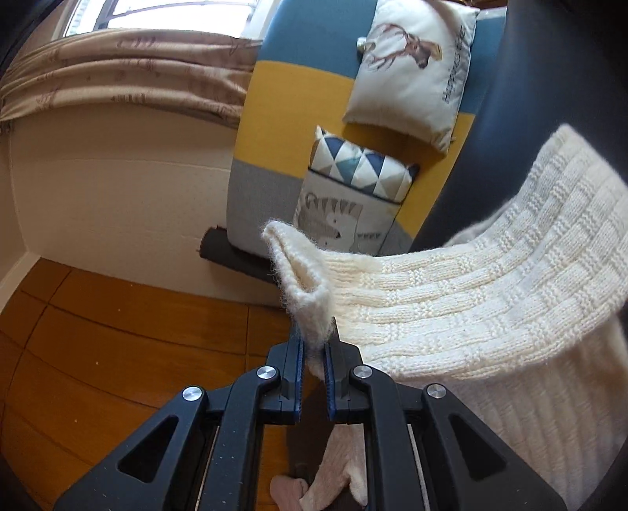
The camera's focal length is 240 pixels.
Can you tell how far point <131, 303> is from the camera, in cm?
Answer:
113.1 cm.
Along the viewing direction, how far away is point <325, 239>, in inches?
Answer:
29.9 in.
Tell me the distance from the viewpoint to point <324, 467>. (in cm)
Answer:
44.5 cm.
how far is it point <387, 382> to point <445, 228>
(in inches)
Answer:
10.5 in.
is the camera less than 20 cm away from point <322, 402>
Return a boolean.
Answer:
False
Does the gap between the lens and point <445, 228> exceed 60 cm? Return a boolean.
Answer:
False
